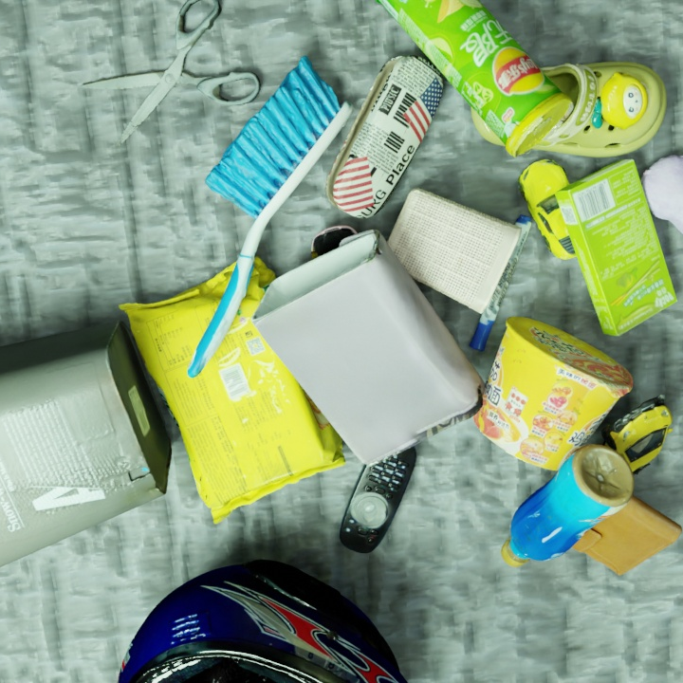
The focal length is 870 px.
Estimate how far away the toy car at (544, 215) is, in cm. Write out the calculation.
Edge pixels: (537, 161), (570, 258)
Actual size ~ 10.4 cm
Size in the image = sqrt((570 - 537)**2 + (258 - 161)**2) = 102 px
Distance = focal length * actual size / size in the image = 870 * 10.4 / 102 = 88.7 cm
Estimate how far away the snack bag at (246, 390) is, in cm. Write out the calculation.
Edge pixels: (197, 285), (283, 488)
Actual size ~ 22.4 cm
Size in the image = sqrt((283 - 197)**2 + (488 - 285)**2) = 220 px
Distance = focal length * actual size / size in the image = 870 * 22.4 / 220 = 88.6 cm
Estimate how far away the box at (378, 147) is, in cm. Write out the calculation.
Edge pixels: (424, 58), (346, 213)
Actual size ~ 16.7 cm
Size in the image = sqrt((424 - 346)**2 + (213 - 58)**2) = 174 px
Distance = focal length * actual size / size in the image = 870 * 16.7 / 174 = 83.5 cm
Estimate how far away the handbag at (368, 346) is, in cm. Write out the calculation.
Edge pixels: (305, 262), (426, 436)
Actual size ~ 20.3 cm
Size in the image = sqrt((426 - 305)**2 + (436 - 262)**2) = 212 px
Distance = focal length * actual size / size in the image = 870 * 20.3 / 212 = 83.3 cm
